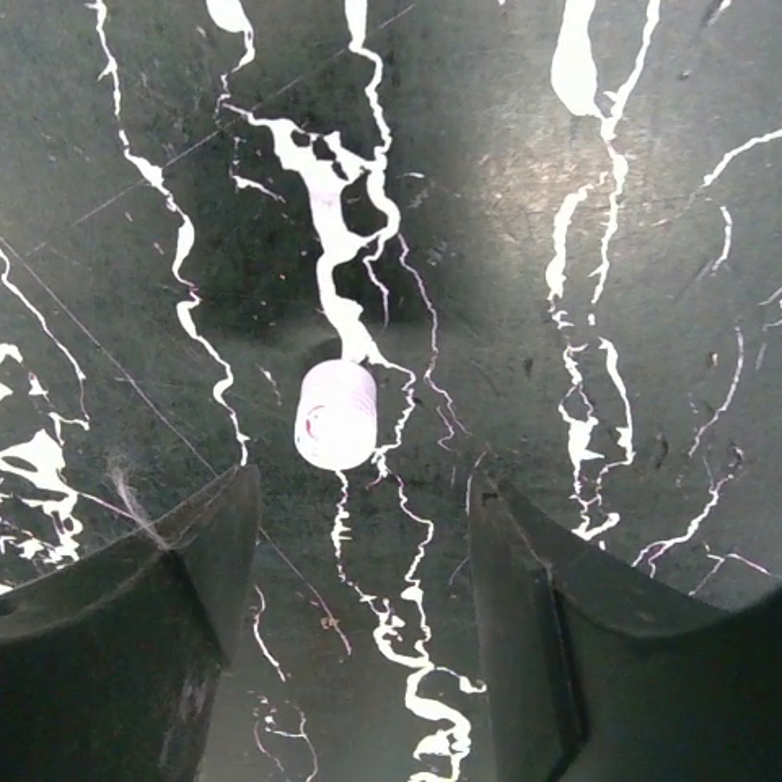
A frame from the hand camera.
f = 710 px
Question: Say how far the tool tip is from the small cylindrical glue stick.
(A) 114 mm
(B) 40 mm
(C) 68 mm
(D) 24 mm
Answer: D

